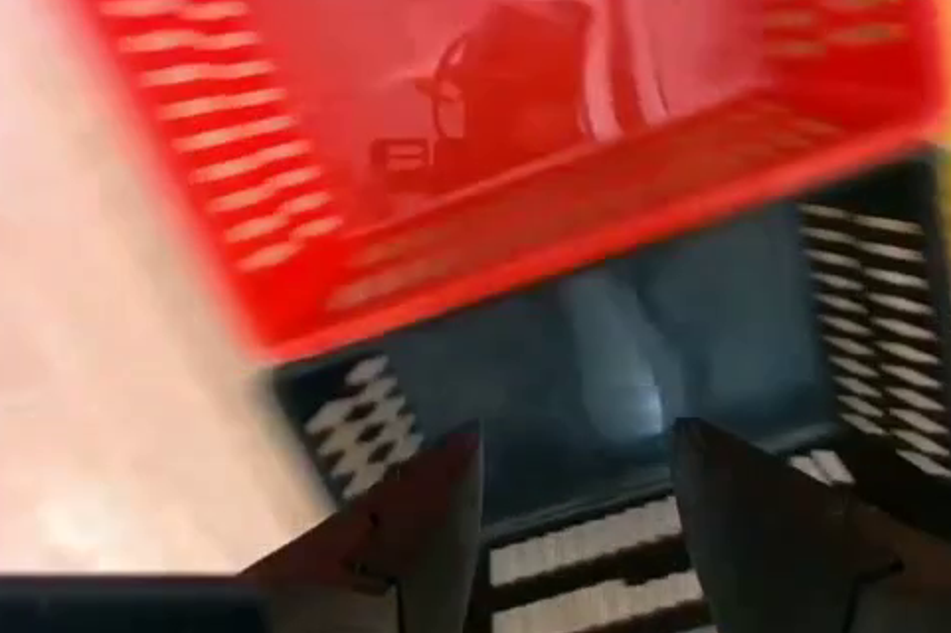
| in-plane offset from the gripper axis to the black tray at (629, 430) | 2.7 cm right and 4.7 cm down |
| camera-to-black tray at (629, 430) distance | 20.8 cm |
